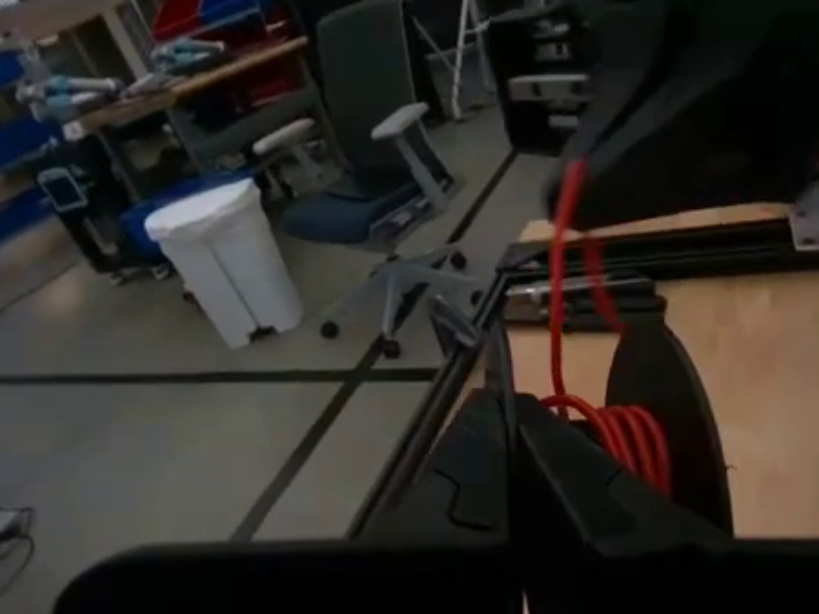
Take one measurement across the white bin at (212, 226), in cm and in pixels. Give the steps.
Actual span ≈ 39.2 cm
Edges: (185, 283), (277, 248)
Span in pixels = √((277 − 185)² + (283 − 248)²) = 98 px
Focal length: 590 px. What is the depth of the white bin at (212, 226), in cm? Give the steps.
Distance from the camera = focal length × actual span ÷ span in pixels = 590 × 39.2 ÷ 98 = 236.0 cm
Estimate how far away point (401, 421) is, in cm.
177.8
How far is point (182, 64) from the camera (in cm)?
337.5
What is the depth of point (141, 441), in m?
2.142
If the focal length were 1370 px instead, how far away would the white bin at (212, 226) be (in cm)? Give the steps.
Distance from the camera = focal length × actual span ÷ span in pixels = 1370 × 39.2 ÷ 98 = 548.0 cm
